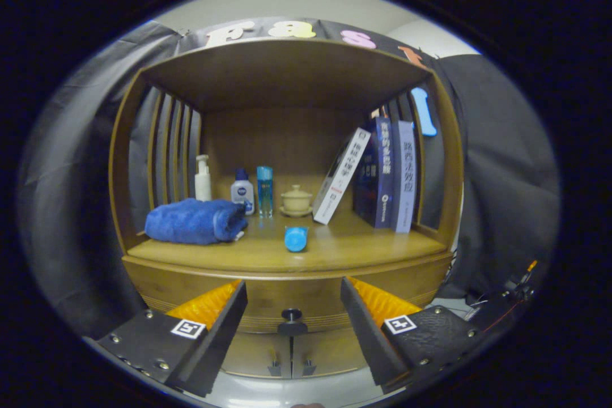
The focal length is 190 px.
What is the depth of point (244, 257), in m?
0.241
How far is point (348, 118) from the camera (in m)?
0.502
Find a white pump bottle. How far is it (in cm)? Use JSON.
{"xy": [202, 179], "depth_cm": 42.1}
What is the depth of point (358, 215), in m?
0.477
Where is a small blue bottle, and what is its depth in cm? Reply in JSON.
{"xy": [296, 238], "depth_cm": 25.6}
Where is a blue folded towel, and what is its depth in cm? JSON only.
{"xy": [193, 220], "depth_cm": 25.5}
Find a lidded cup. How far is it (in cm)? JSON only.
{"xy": [296, 200], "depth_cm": 44.0}
